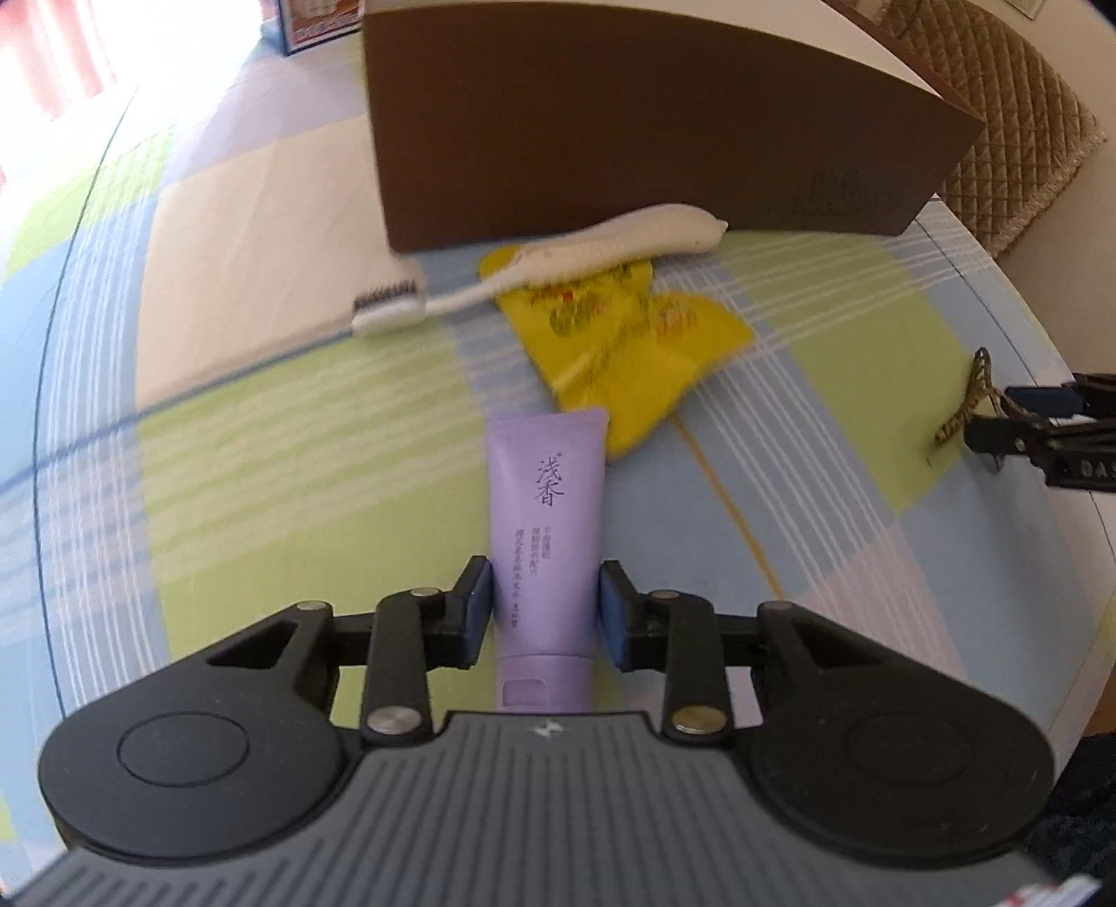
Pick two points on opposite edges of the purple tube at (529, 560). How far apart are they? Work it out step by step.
True span ~ 3.0 cm
Endpoints: (492, 560), (599, 560)
Apparent span = 599 - 492 = 107 px
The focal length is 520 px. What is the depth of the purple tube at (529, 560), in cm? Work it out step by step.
Distance from the camera = focal length * true span / apparent span = 520 * 3.0 / 107 = 14.6 cm
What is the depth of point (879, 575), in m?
0.182
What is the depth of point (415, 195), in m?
0.188
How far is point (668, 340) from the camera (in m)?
0.186
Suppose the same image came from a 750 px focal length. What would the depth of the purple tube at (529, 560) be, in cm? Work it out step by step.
Distance from the camera = focal length * true span / apparent span = 750 * 3.0 / 107 = 21.0 cm
